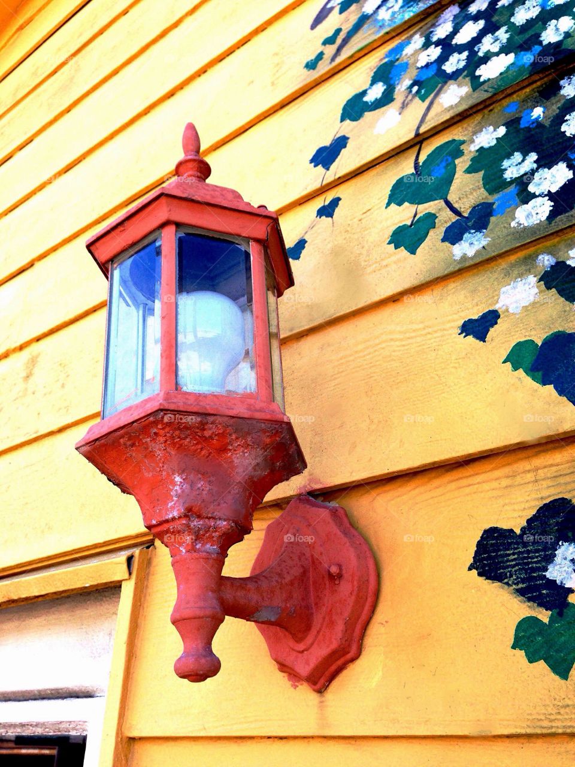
> The red wall lantern at (x=218, y=426): how wide in centimeters?
14.0
> Roughly how long would you say the red wall lantern at (x=218, y=426) is in centimeters?
39.7
> How distant is the light bulb at (x=208, y=340) from the lantern base cone at (x=196, y=497) in centimeters?
11.2
> Compared to 8 centimeters, is the lantern base cone at (x=196, y=497) wider? Reply YES or NO.
YES
